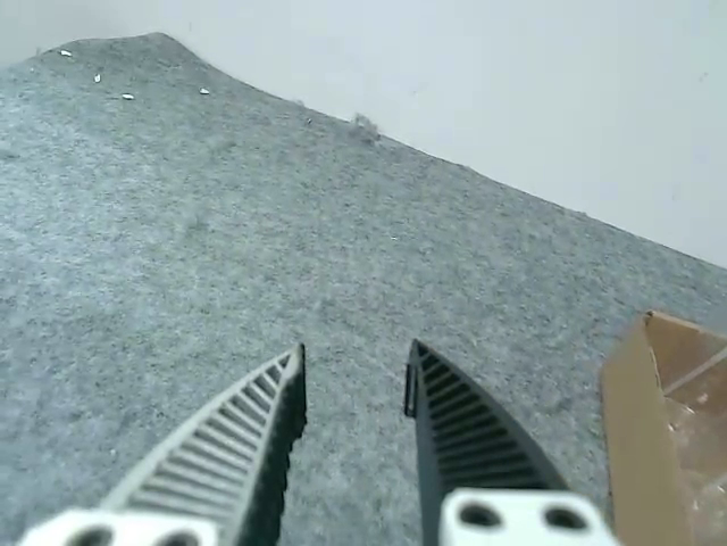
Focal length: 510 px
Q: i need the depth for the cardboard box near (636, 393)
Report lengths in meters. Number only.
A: 0.249
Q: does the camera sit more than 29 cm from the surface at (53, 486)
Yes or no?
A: no
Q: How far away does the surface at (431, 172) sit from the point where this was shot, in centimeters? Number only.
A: 45.0
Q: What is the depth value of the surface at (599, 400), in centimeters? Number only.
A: 28.6
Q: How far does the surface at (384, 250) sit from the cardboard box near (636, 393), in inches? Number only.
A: 6.8
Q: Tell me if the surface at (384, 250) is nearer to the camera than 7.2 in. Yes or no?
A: no
